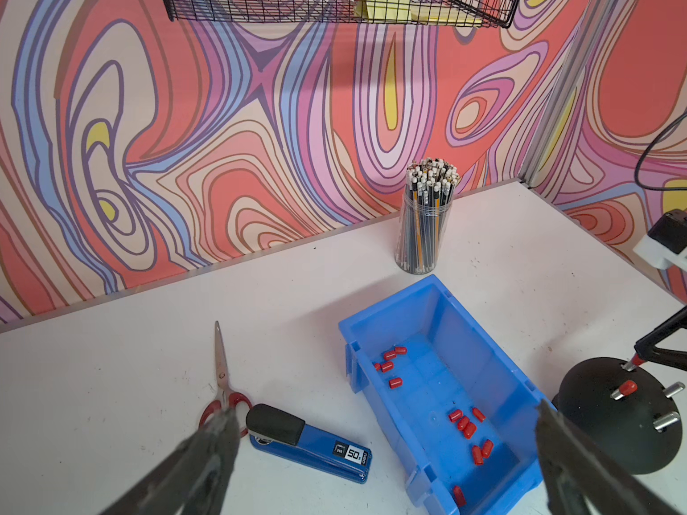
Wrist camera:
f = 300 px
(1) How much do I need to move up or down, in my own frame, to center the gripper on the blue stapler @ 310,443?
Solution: Down by 23.7 centimetres.
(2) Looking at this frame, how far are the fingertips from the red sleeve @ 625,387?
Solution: 35.2 centimetres.
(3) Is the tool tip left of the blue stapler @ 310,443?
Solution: No.
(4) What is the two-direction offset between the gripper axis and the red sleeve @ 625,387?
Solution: Right by 25.9 centimetres / down by 17.4 centimetres.
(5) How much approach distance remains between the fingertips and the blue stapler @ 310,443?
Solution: 14.6 centimetres.
